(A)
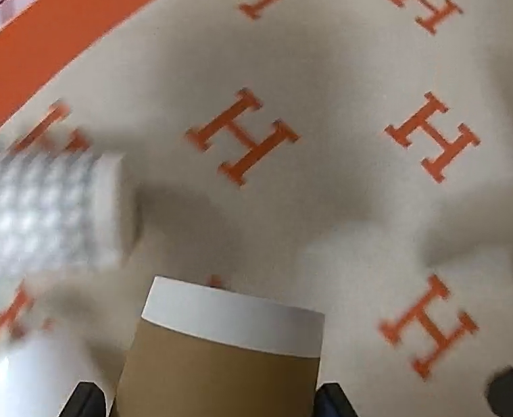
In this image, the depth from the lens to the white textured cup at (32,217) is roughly 16.1 centimeters.
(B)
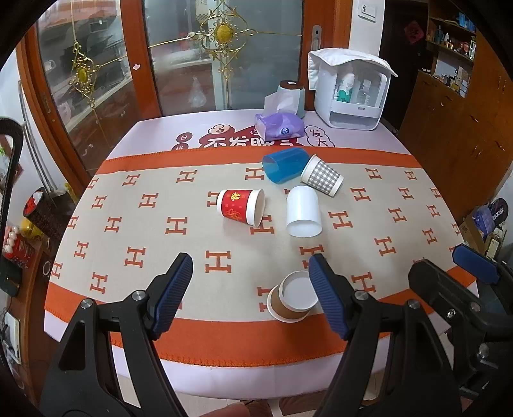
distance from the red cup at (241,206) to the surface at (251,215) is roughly 2.6 centimeters
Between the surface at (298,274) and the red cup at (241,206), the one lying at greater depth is the red cup at (241,206).
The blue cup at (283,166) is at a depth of 44.4 centimeters.
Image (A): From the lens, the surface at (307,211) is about 22.3 centimeters away.
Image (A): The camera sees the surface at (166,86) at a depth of 23.9 centimeters.
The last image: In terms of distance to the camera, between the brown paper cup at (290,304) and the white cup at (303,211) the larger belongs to the white cup.
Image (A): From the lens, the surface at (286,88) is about 23.9 centimeters away.
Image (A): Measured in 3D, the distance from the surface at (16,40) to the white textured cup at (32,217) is 17.7 centimeters.
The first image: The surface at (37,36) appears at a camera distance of 25.1 centimeters.
